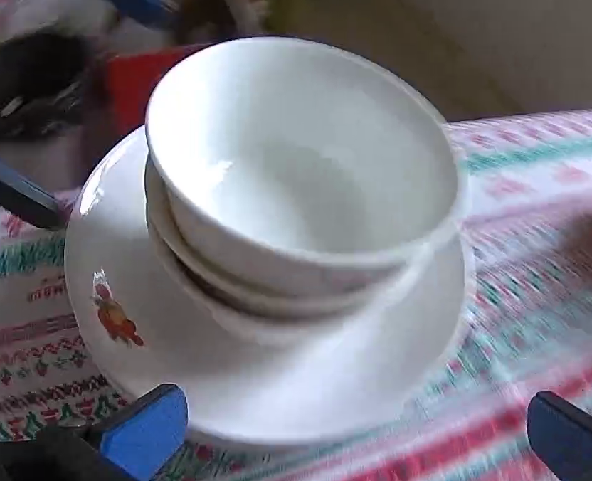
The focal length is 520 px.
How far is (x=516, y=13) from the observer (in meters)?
1.083

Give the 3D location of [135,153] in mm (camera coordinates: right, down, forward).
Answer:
(-79, -43, 250)

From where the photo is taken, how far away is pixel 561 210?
33.3 centimetres

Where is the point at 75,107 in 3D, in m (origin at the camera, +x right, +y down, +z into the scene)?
(-0.364, -0.220, 0.800)

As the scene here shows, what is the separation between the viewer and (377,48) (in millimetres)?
1454

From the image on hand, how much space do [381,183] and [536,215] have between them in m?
0.187

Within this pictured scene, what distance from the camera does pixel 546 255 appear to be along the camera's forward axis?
307mm

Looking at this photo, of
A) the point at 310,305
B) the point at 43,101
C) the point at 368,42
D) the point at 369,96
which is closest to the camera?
the point at 310,305

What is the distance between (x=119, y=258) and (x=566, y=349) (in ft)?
0.790

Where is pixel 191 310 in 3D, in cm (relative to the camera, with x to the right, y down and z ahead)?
(-4.5, 2.9, 22.3)

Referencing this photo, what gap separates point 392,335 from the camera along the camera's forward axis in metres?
0.228

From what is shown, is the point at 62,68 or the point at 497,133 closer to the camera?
the point at 497,133

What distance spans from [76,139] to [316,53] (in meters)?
0.763

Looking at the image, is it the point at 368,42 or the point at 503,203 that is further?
the point at 368,42

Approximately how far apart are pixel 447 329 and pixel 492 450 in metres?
0.072

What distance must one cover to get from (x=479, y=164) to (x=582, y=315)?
4.90 inches

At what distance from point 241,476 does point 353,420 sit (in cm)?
5.7

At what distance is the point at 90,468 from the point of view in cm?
7.8

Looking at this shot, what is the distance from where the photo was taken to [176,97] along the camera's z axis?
0.574 ft

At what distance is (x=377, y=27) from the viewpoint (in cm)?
152.5

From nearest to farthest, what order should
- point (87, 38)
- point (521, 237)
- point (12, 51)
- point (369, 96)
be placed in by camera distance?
point (369, 96)
point (521, 237)
point (12, 51)
point (87, 38)

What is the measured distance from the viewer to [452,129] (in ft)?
1.193

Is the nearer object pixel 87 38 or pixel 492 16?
pixel 87 38
